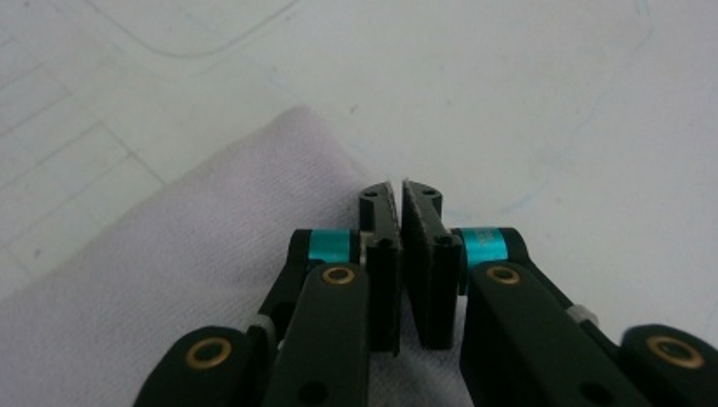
Q: closer one? pixel x=265, y=296 / pixel x=682, y=357
A: The closer one is pixel x=682, y=357.
Q: Please tell me the depth of the folded pale lilac towel at x=166, y=254 as seen from the camera. I need it in inches.
A: It's about 3.9 in away.
Q: What depth would a depth sensor at the camera report for pixel x=510, y=119, in inches?
A: It's about 6.1 in away.
Q: which of pixel x=614, y=33 and pixel x=164, y=202 does the camera see from farther away
A: Pixel x=614, y=33 is deeper.
Q: What's the camera depth reading for pixel x=696, y=324, in inches?
A: 5.1 in or so.
Q: What's the range from the camera to pixel x=522, y=124, in inches?
A: Depth: 6.1 in.
Q: What's the as-the-crow-flies distance from the folded pale lilac towel at x=166, y=254 to pixel x=682, y=357, in inches?
A: approx 4.3 in
Q: Checking: how far is pixel x=696, y=324 from pixel x=614, y=33, in inches?
A: I get 5.3 in.
